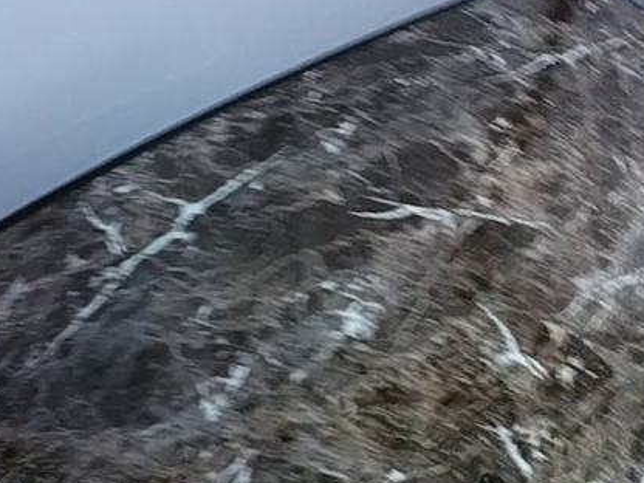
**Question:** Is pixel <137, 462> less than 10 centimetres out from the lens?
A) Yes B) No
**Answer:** B

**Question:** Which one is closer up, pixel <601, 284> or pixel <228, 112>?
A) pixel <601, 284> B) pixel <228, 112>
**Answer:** A

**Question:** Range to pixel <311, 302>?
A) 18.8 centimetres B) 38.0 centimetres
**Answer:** B

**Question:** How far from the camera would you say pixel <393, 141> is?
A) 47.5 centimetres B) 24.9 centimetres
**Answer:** A

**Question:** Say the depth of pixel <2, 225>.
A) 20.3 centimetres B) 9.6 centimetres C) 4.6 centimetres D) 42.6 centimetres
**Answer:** D

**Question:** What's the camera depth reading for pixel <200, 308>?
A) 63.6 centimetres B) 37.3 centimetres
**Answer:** B

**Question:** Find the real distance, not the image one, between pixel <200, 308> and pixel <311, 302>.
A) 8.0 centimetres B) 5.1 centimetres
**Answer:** A

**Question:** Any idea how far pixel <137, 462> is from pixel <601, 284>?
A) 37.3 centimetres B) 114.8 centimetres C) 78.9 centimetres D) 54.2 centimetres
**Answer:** A

